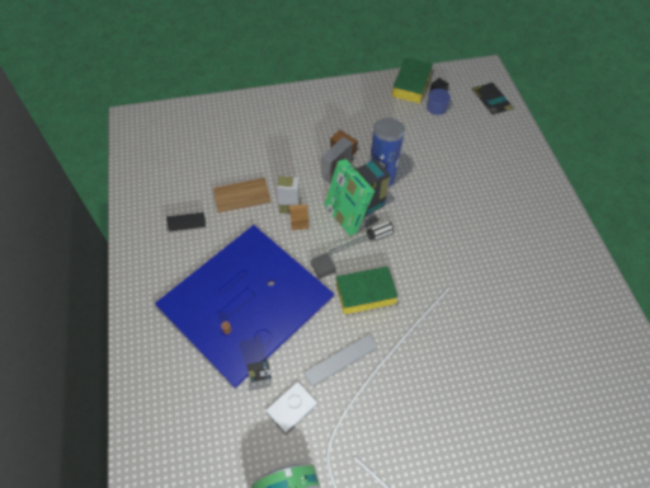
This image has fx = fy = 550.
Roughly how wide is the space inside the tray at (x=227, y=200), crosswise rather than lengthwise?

around 48 millimetres

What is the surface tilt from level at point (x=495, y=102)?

around 0 deg

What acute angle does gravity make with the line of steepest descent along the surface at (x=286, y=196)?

around 0 deg

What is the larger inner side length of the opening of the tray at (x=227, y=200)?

around 93 millimetres

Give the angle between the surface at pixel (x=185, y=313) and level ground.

around 0 deg

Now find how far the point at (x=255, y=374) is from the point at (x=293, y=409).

around 75 millimetres

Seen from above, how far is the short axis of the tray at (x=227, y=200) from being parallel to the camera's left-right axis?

around 74 deg

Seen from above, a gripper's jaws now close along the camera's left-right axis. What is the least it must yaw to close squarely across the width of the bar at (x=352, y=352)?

around 58 deg

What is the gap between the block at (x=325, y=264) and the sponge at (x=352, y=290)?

around 20 millimetres

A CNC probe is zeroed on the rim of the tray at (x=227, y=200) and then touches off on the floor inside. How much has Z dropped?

around 8 millimetres

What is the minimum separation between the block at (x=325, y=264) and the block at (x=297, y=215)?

around 66 millimetres

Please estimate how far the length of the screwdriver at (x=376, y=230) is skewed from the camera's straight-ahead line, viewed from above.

around 63 deg

